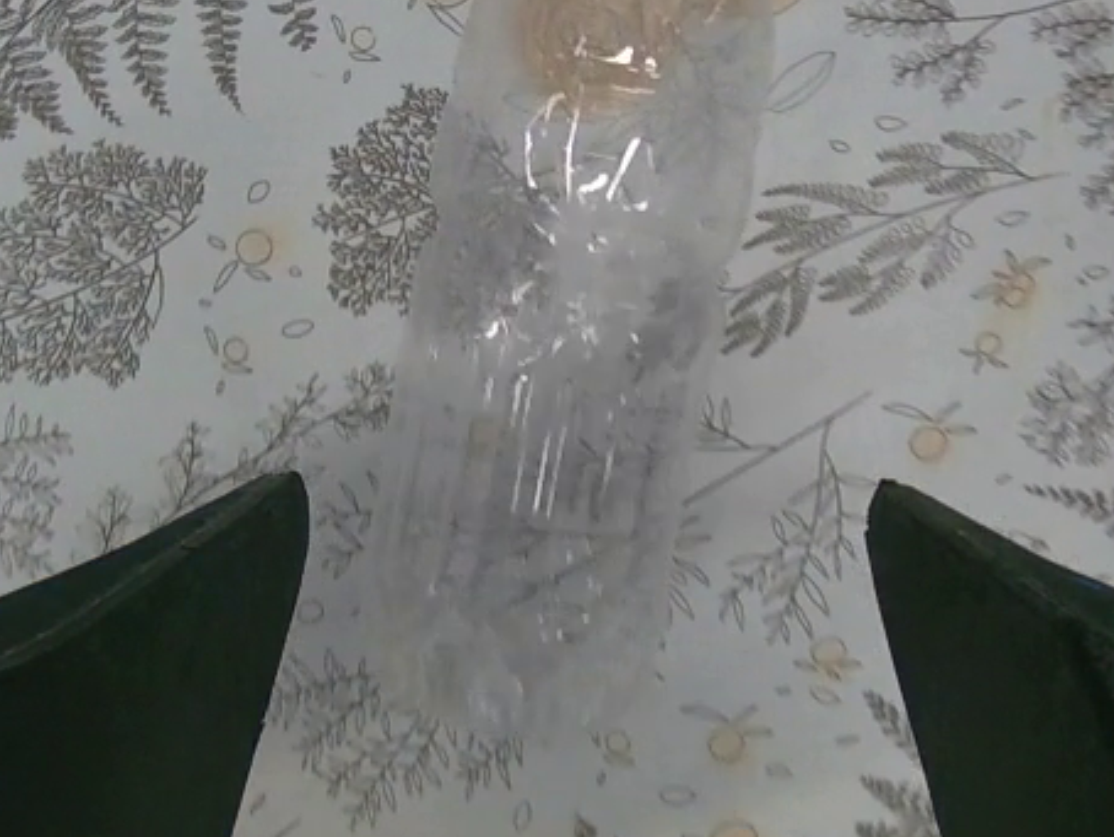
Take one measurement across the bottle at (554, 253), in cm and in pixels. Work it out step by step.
True span ≈ 6.9 cm
Endpoints: (434, 232), (717, 282)
Span in pixels = √((717 − 434)² + (282 − 232)²) = 287 px
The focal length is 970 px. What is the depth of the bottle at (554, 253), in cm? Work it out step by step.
Distance from the camera = focal length × true span ÷ span in pixels = 970 × 6.9 ÷ 287 = 23.3 cm
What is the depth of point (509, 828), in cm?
23.8
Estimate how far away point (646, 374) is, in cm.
23.3
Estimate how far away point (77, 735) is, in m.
0.086
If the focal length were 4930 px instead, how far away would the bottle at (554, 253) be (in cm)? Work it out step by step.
Distance from the camera = focal length × true span ÷ span in pixels = 4930 × 6.9 ÷ 287 = 118.5 cm
